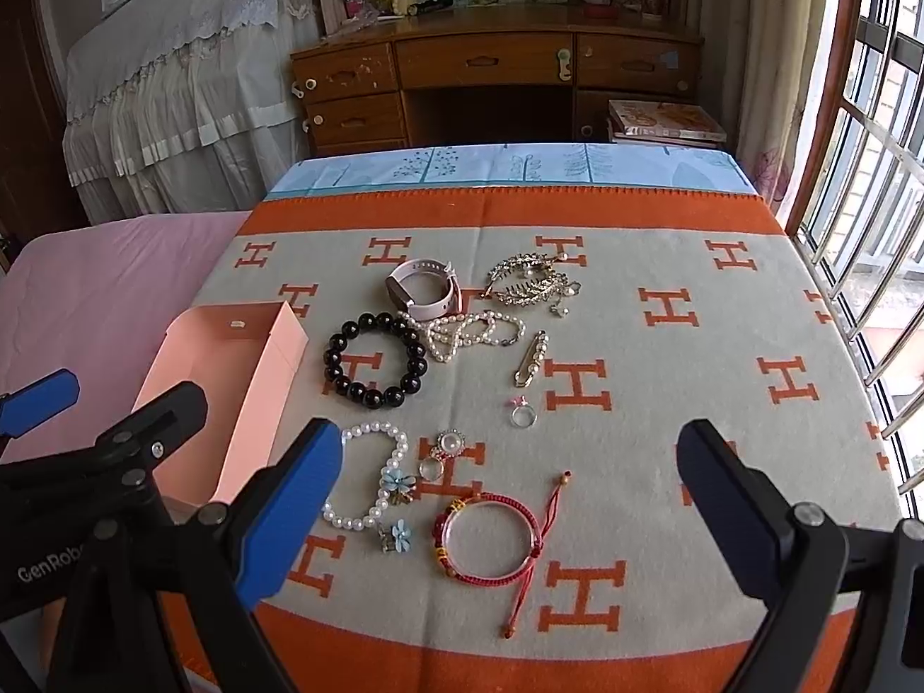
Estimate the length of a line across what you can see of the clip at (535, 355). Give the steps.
Physical size ≈ 4.7 cm
Endpoints: (518, 388), (546, 334)
Size in the image = √((546 - 518)² + (388 - 334)²) = 61 px
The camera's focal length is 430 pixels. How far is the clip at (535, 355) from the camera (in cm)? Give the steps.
Distance = focal length × physical size / size in the image = 430 × 4.7 / 61 = 33.1 cm
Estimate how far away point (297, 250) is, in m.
0.439
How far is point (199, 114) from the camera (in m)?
1.052
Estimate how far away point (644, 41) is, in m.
0.932
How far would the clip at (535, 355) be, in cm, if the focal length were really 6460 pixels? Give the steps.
Distance = focal length × physical size / size in the image = 6460 × 4.7 / 61 = 497.7 cm
